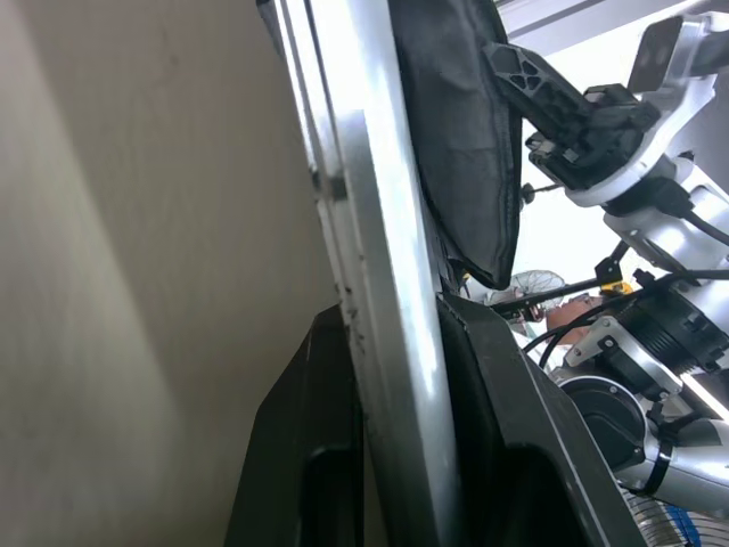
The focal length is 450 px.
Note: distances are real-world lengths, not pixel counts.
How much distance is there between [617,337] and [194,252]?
0.285 metres

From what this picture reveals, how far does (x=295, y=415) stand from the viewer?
6.3cm

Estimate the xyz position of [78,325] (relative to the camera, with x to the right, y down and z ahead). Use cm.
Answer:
(-7.9, 1.5, 12.3)

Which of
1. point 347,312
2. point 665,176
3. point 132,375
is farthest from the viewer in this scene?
point 665,176

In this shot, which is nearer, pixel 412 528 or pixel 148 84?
pixel 412 528

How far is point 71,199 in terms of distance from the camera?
0.129 metres

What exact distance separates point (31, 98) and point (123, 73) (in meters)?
0.027

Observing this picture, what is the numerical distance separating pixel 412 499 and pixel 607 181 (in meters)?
0.242

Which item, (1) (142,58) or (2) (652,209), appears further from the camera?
(2) (652,209)

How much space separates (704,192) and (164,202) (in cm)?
28.9

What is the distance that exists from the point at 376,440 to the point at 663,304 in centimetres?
29.0

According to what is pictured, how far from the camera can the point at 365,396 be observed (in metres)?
0.062

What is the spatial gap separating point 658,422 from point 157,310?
1.143 ft

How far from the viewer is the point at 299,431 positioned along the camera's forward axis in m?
0.061

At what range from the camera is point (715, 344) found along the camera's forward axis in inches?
10.75

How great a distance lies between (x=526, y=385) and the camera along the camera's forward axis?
65 millimetres

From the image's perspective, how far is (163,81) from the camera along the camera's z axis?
0.437ft

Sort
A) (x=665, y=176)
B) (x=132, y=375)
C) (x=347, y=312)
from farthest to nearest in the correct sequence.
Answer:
1. (x=665, y=176)
2. (x=132, y=375)
3. (x=347, y=312)

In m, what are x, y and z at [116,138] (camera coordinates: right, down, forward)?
(-0.072, -0.039, 0.131)

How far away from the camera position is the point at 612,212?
27.6 centimetres

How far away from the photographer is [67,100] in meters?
0.132

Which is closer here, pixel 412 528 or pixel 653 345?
pixel 412 528

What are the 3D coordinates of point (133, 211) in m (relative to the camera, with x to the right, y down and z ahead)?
(-0.065, -0.017, 0.127)
